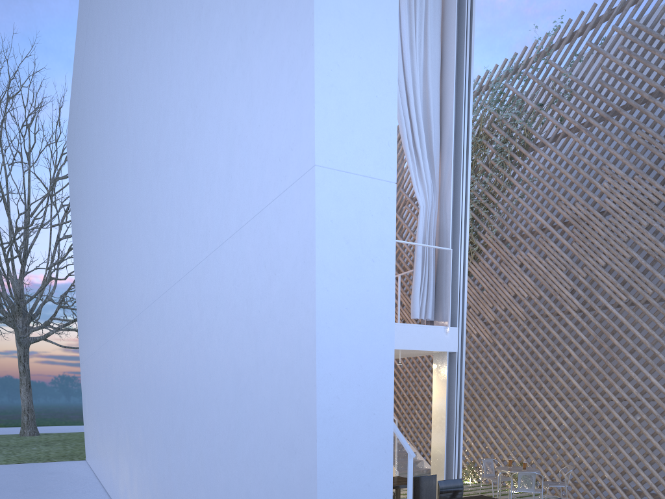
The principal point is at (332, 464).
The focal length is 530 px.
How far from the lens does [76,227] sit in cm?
665

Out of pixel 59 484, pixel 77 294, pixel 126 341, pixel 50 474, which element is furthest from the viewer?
pixel 77 294

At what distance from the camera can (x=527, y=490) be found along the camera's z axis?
4084 mm

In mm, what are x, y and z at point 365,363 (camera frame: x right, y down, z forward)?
(70, -215, 1138)

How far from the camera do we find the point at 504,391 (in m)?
7.11

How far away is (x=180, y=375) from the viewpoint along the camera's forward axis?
2149 mm

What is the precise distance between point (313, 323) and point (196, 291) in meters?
0.94

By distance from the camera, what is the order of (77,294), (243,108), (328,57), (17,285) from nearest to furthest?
(328,57)
(243,108)
(77,294)
(17,285)

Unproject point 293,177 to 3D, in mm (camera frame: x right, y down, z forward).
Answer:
(-83, -604, 1124)

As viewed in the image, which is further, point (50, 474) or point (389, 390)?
point (50, 474)

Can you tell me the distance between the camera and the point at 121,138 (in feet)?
10.1

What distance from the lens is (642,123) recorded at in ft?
13.6

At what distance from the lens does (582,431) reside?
4.74 meters

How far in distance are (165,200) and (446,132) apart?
2.20 metres

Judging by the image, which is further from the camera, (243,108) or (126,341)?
(126,341)

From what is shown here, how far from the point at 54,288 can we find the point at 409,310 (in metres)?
10.6

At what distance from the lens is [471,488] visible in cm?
537

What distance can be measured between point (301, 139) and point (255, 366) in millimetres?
528

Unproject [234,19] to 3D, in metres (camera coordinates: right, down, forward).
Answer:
(-0.25, -1.14, 1.37)

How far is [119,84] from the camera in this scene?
3.05 metres

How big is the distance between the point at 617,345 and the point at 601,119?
195cm

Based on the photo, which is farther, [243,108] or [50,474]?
[50,474]

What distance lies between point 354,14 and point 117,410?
3.53 metres
